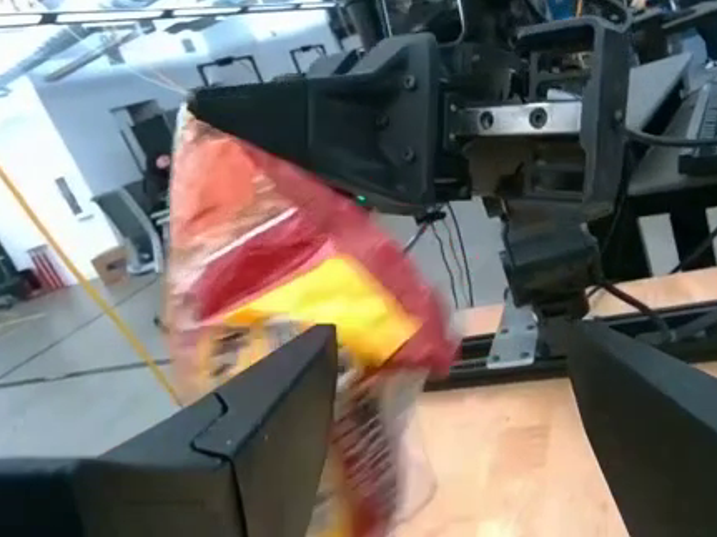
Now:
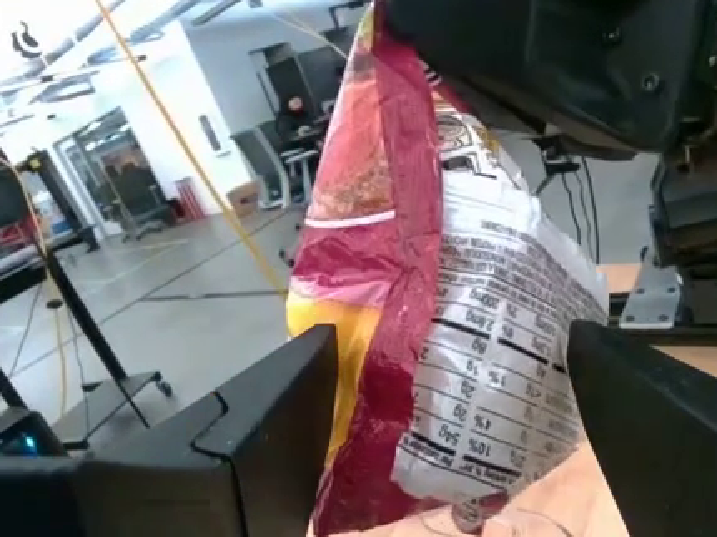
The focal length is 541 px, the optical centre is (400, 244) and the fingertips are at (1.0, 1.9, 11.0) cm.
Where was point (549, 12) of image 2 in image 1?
[326, 108]
